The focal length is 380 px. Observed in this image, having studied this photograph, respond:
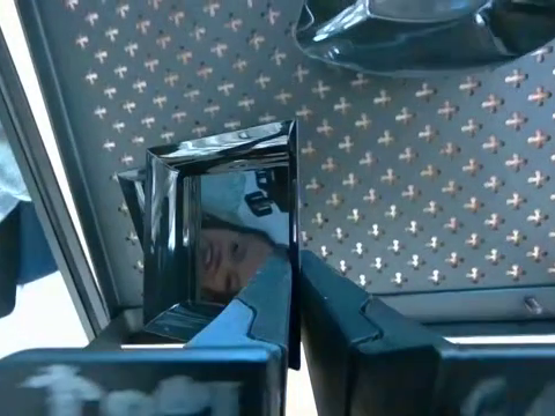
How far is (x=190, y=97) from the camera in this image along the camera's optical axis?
166 millimetres

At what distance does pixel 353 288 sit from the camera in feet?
0.266

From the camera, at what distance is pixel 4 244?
1.861 feet

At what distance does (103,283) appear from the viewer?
197mm

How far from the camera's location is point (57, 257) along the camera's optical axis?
20.1 centimetres

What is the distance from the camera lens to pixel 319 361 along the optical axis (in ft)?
0.270

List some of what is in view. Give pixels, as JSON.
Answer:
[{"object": "square plate", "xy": [220, 231]}]

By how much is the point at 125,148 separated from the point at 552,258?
194mm

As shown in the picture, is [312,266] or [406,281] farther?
[406,281]

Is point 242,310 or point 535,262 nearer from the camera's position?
point 242,310

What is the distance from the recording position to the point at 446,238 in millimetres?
163

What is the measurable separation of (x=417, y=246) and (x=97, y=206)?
0.156 metres

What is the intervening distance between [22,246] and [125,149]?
0.555 meters

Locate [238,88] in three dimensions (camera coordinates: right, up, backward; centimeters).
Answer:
(-1.7, 5.1, -16.1)

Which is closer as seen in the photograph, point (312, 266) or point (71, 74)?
point (312, 266)

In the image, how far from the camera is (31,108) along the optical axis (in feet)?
0.593

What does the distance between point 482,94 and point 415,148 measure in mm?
31

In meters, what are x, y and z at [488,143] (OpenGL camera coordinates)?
(0.083, 0.025, -0.150)
